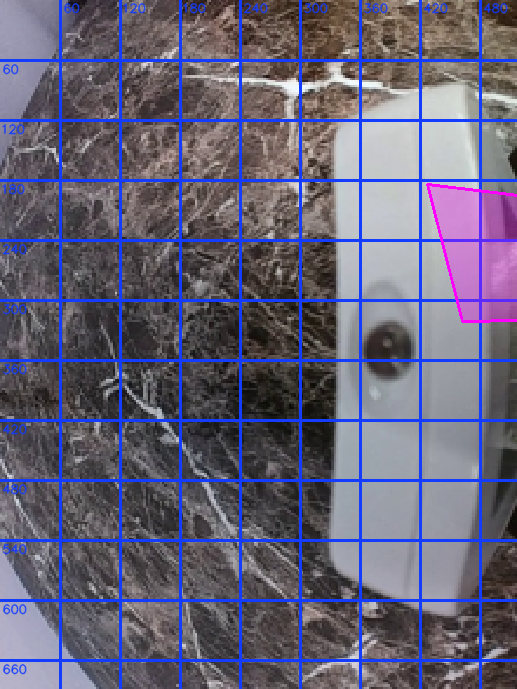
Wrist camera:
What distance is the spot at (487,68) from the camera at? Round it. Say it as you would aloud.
fourteen centimetres
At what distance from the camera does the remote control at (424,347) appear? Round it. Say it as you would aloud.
three centimetres
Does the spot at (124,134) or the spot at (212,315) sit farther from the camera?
the spot at (124,134)
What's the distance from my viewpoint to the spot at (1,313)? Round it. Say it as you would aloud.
thirty-eight centimetres
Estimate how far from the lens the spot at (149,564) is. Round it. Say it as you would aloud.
twenty-five centimetres
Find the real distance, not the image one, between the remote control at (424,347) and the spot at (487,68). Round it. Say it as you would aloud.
twenty-one centimetres
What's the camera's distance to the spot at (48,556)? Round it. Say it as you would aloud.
thirty-three centimetres
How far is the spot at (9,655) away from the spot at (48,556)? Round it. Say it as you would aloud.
eighteen centimetres
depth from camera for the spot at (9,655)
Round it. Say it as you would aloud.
thirty centimetres
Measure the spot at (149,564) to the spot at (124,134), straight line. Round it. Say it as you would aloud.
thirty-three centimetres
